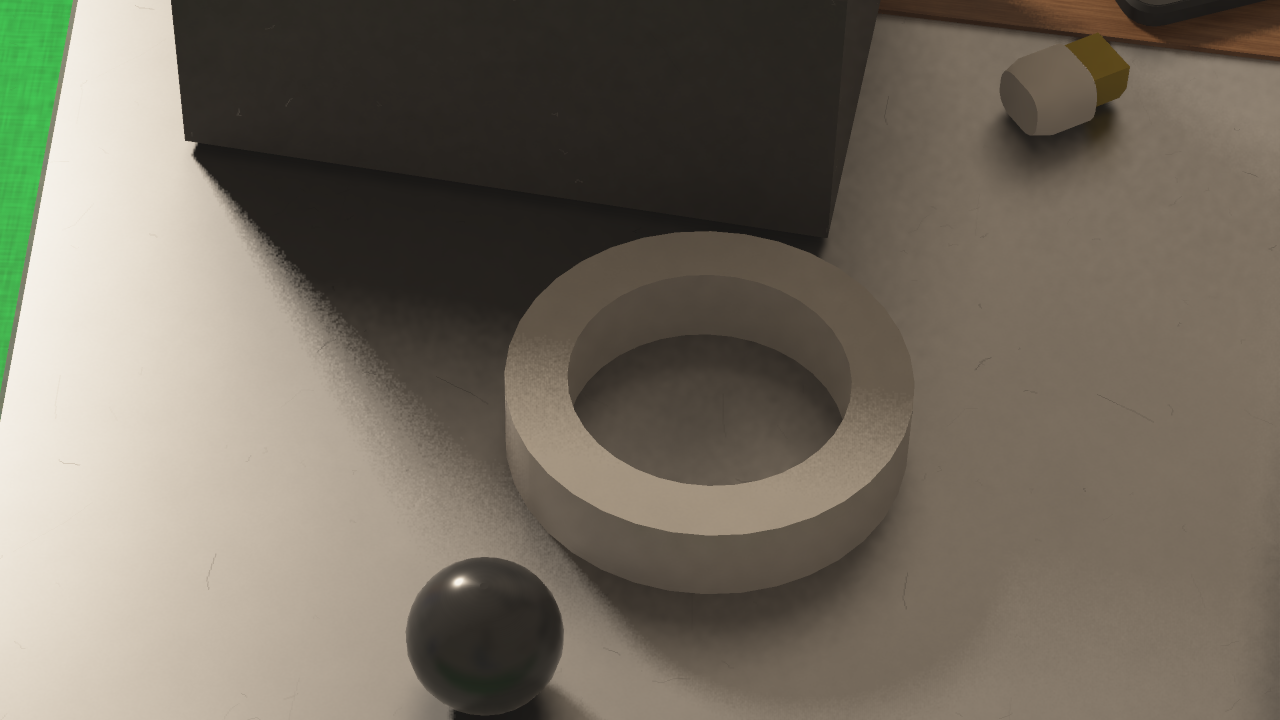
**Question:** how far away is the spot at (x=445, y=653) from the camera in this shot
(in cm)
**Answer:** 89.4 cm

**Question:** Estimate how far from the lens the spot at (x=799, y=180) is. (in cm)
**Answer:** 101.8 cm

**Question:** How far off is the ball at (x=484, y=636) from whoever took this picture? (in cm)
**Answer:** 89.1 cm

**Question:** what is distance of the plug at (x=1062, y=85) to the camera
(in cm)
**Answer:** 105.4 cm

